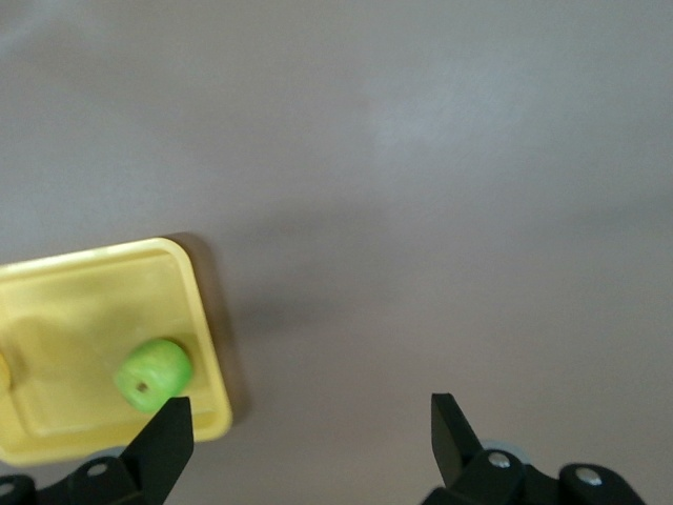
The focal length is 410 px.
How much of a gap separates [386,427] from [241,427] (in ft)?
0.630

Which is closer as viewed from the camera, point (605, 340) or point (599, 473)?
point (599, 473)

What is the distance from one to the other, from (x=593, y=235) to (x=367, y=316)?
0.275 metres

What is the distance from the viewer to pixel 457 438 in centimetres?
11.7

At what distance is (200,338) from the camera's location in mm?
479

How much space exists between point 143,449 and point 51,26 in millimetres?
517

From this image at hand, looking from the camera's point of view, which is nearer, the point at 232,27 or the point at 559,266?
the point at 232,27

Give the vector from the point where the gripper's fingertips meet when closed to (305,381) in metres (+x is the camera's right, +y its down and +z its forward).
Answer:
(-0.032, 0.102, 0.355)

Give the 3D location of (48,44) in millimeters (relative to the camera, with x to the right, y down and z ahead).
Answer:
(-320, -231, 445)

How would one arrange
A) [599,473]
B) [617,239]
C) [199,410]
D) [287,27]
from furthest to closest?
[199,410]
[617,239]
[287,27]
[599,473]

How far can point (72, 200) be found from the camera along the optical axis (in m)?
0.482

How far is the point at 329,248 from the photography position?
47.9 centimetres

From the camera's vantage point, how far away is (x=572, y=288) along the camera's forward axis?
1.553ft

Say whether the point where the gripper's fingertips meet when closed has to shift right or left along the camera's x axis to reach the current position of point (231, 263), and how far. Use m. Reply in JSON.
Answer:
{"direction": "left", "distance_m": 0.118}

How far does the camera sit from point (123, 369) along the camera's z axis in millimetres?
453

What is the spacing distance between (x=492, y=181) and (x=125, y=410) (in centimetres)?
54.7

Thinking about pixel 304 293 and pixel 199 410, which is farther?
pixel 199 410

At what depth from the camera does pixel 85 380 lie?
0.531m

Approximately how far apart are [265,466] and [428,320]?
301 millimetres

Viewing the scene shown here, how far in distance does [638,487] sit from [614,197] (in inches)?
15.12

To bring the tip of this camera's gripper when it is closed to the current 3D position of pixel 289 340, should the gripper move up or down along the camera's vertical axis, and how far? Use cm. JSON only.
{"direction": "down", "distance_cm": 4.8}

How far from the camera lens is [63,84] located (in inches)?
17.86

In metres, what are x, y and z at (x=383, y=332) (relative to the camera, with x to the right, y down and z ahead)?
(0.054, 0.096, 0.499)

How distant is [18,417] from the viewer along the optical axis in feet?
1.791

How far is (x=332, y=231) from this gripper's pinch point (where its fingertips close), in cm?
32.2

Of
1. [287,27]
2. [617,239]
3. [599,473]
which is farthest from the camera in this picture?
[617,239]

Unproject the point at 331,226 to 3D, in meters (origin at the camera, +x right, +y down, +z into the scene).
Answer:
(-0.008, -0.032, 0.473)
